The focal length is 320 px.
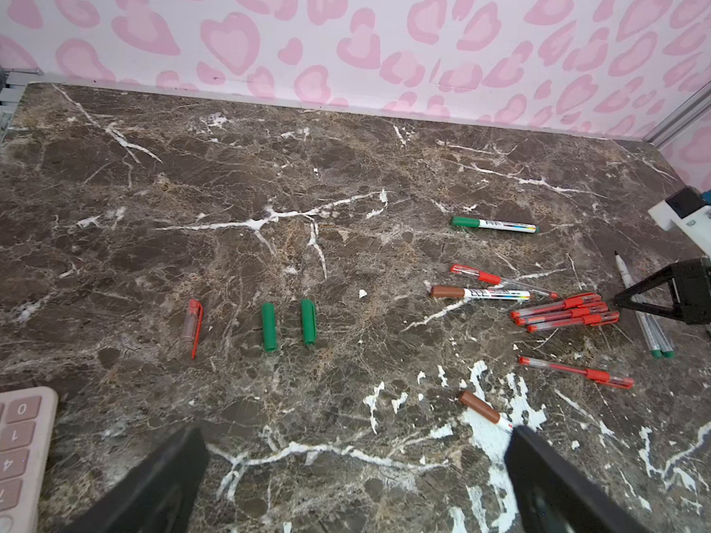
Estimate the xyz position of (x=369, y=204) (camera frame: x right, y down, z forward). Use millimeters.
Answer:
(18, -78, 422)

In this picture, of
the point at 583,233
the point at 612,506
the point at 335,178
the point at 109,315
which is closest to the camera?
the point at 612,506

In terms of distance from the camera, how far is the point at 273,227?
1.212ft

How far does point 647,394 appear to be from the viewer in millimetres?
395

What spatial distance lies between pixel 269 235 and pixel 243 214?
39mm

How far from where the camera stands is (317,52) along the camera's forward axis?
452 mm

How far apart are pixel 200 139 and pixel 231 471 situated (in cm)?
35.0

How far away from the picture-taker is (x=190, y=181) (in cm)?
37.0

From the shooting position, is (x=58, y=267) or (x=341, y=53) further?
(x=341, y=53)

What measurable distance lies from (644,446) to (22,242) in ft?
2.19

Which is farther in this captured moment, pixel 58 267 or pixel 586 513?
pixel 58 267

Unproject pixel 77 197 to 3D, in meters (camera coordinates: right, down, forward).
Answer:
(-0.289, -0.067, 0.327)

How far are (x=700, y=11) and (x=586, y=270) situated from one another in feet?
1.45

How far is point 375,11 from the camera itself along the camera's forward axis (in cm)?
42.3

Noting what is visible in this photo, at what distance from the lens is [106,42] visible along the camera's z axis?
394 mm

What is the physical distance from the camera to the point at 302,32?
0.43m

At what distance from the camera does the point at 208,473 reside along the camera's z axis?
25.4cm

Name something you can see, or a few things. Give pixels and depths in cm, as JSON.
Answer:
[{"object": "green-capped marker", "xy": [494, 225], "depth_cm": 45.0}, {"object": "loose red cap", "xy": [193, 328], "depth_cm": 29.4}, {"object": "red pens", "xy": [564, 315], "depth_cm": 41.0}, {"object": "desk", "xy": [206, 184], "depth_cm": 37.4}]
